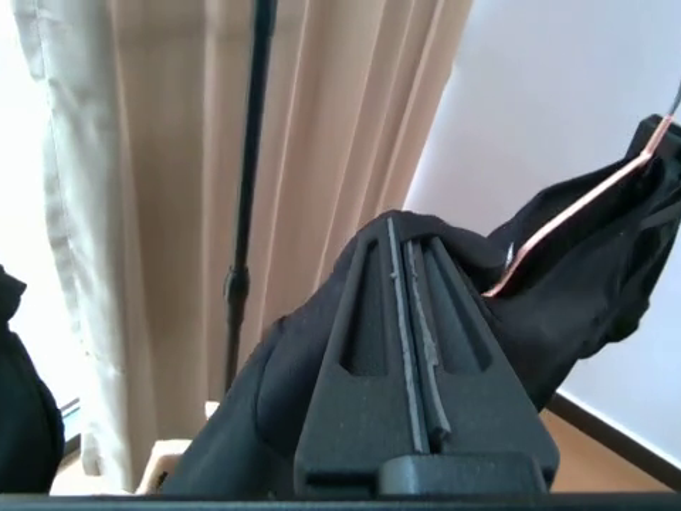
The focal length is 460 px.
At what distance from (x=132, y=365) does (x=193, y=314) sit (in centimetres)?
15.4

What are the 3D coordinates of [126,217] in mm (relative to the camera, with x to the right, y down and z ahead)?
(-301, -53, 664)

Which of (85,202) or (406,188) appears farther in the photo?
(406,188)

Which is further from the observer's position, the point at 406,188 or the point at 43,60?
the point at 406,188

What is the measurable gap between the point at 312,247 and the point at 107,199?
59.1cm

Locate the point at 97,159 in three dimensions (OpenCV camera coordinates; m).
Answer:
(-0.301, -0.119, 0.583)

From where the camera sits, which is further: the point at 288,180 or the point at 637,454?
the point at 637,454

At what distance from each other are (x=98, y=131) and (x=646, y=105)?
1.210 m

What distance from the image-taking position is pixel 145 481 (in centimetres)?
112.8

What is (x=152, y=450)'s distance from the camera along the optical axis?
1.138 meters

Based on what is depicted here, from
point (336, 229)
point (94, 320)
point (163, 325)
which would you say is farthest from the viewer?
point (336, 229)

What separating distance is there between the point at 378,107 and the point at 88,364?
2.551 feet

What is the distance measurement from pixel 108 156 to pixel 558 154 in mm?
1169

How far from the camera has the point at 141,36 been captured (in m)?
0.592

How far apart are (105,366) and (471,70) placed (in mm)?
1225

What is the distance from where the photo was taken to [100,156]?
580 mm

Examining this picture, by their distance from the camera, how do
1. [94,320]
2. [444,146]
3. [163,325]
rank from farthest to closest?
1. [444,146]
2. [163,325]
3. [94,320]

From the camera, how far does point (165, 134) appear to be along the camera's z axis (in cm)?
69.8

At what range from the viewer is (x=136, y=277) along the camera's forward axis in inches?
31.80

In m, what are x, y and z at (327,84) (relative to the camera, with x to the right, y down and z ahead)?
(-0.024, -0.319, 0.859)

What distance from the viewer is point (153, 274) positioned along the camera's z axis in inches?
33.86

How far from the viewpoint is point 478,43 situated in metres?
1.320

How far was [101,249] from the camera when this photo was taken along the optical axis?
661mm
